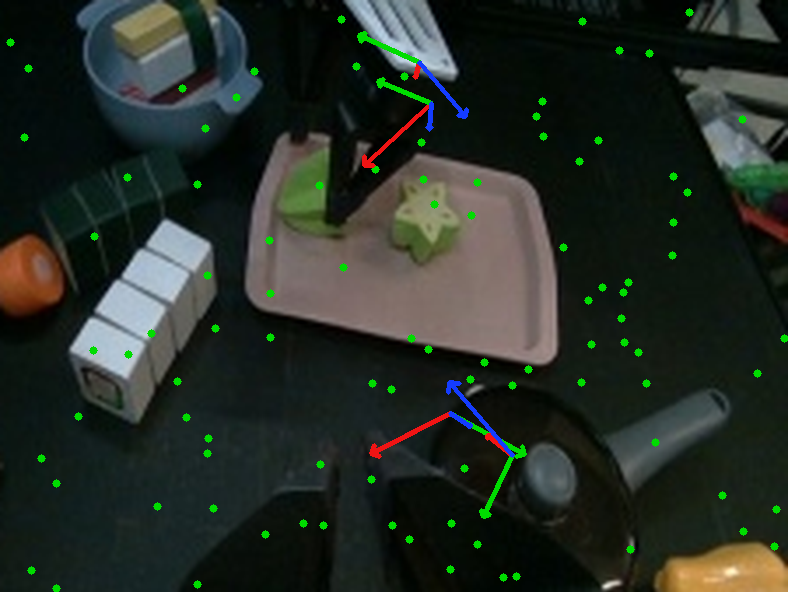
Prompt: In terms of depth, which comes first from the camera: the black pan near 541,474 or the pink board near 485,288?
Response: the black pan

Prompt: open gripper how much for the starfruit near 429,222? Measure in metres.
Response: roughly 0.042 meters

